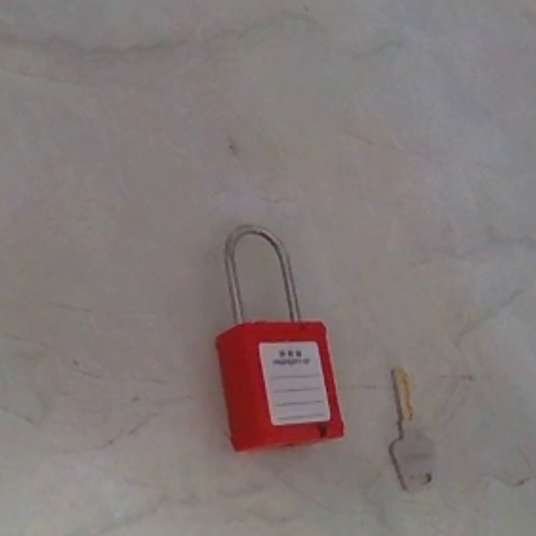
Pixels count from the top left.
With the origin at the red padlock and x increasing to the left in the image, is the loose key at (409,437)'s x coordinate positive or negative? negative
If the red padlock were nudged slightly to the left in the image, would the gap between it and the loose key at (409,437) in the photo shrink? no
